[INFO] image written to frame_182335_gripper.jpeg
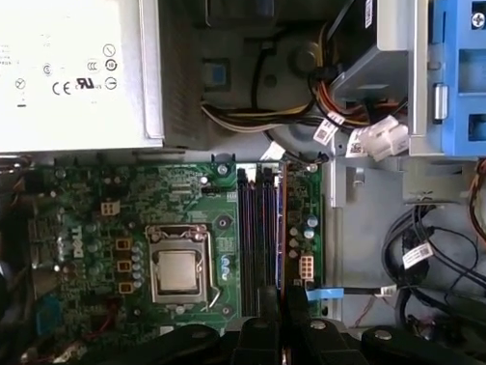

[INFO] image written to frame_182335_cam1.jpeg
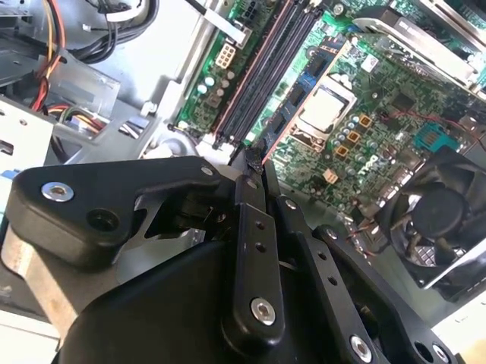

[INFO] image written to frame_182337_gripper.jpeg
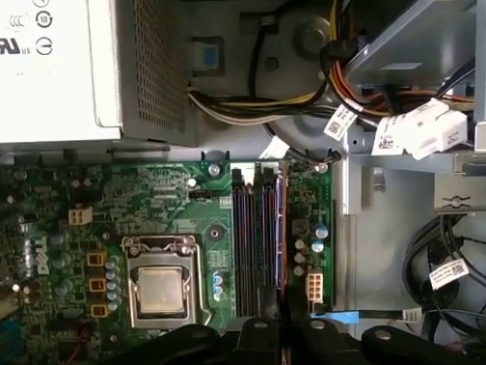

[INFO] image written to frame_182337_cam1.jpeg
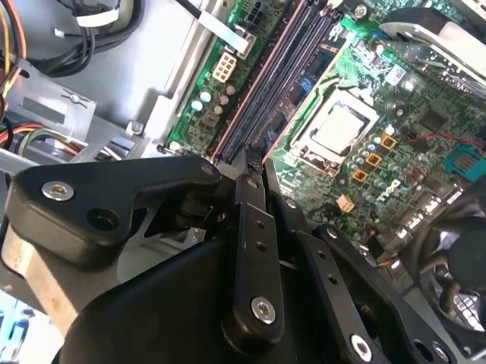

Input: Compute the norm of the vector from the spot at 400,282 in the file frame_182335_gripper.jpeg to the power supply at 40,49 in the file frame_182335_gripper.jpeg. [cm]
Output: Approximately 29.4 cm.
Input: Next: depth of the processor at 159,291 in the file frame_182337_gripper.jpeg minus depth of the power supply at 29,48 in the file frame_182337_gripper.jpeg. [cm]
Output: Approximately 14.6 cm.
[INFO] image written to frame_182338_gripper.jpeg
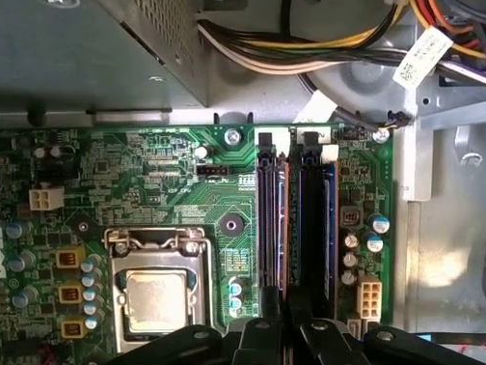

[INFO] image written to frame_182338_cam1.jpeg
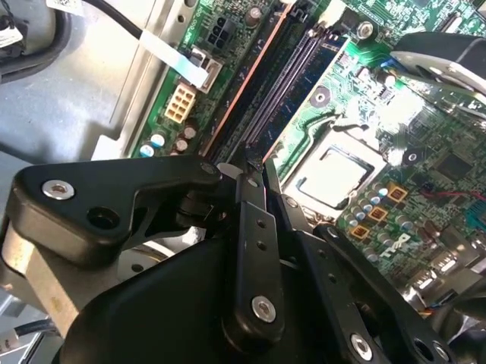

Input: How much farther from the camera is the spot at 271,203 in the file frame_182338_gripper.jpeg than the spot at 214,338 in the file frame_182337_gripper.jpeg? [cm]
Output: 5.7 cm.
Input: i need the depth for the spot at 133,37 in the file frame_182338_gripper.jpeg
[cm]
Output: Approximately 8.0 cm.
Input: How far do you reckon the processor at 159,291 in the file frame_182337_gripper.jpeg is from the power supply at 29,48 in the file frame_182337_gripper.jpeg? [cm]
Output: Approximately 18.6 cm.
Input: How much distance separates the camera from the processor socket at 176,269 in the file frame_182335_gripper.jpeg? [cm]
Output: Approximately 31.2 cm.
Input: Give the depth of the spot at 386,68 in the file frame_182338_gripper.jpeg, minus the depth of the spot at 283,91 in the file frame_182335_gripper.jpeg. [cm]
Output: -12.0 cm.
